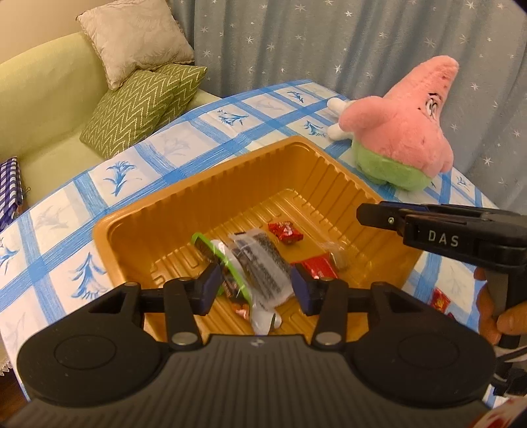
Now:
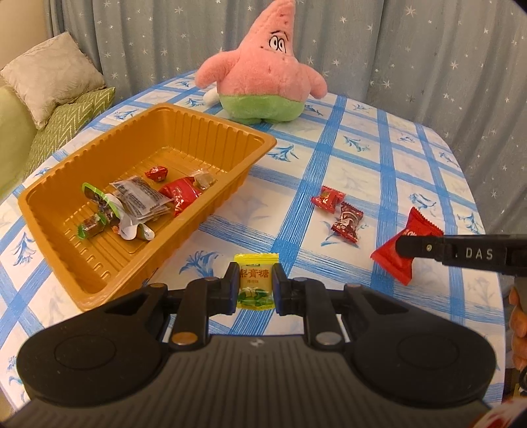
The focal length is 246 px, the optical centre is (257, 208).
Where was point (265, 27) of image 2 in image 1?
[426, 85]
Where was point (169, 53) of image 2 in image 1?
[277, 50]
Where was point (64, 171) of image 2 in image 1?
[168, 204]
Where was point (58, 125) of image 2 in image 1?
[135, 92]
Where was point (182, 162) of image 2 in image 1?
[310, 219]
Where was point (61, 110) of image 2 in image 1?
[142, 76]
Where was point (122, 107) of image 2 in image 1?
[226, 105]
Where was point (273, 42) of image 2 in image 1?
[429, 105]
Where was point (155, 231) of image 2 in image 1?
[281, 315]
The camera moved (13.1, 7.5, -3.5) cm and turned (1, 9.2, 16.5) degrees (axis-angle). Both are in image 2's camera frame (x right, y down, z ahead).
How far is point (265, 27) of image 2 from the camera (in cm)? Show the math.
In image 1: (426, 85)
Lens distortion: too large to triangulate
Estimated depth: about 34.1 cm
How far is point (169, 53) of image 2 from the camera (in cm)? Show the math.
In image 1: (277, 50)
Lens distortion: too large to triangulate
Estimated depth: about 74.1 cm
